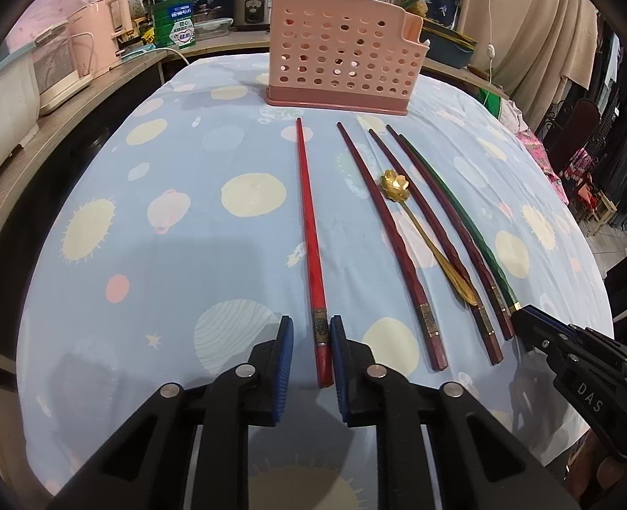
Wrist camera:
I want the depth gap: how far behind the red chopstick at column 307, row 220 is the pink perforated holder at column 343, row 64 in centimeters? Answer: 5.4
Figure out whether the gold flower spoon at column 396, row 185 or the blue planet-print tablecloth at column 154, row 278 is nearer the camera. Answer: blue planet-print tablecloth
Estimate the camera's range to point column 254, row 99. In centimeters, please. Answer: 25.9
At what distance from the camera does point column 460, row 423 appear in centimeters? Answer: 4.8
Is it point column 165, row 272 or point column 205, row 205 that's farther from the camera? Answer: point column 205, row 205
Is point column 493, row 135 out past 19 centimeters from the camera? Reply YES or NO. Answer: YES
